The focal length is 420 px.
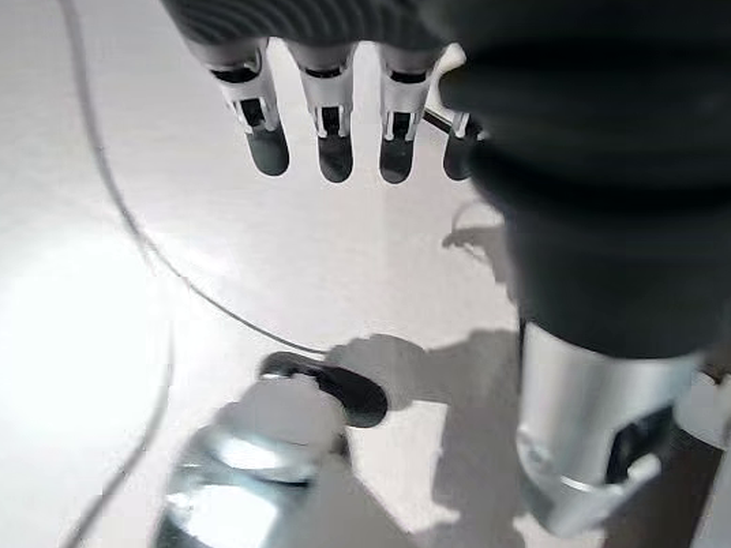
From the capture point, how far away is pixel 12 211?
578 millimetres

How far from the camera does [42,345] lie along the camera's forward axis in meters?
0.551

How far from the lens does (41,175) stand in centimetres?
58.8

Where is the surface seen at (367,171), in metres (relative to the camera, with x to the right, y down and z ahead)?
(0.003, -0.157, 0.640)

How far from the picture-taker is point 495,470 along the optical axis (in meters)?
0.602

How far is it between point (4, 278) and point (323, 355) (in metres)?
0.445

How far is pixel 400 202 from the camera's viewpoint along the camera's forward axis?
0.640m

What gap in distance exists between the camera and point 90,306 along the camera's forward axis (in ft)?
1.849

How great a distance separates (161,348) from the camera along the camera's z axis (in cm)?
56.3

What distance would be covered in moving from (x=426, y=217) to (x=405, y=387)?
0.848 feet

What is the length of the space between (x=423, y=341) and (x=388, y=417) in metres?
0.123

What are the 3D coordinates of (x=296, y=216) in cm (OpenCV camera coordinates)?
(-10.2, -8.6, 61.5)

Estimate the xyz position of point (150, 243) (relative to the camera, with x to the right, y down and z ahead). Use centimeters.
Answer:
(-30.2, -4.3, 58.4)

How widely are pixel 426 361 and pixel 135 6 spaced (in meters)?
0.681

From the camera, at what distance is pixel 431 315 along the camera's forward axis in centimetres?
62.3

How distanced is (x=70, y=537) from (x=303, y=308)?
0.418m

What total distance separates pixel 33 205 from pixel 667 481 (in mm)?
1004

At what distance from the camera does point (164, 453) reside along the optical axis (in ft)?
1.775
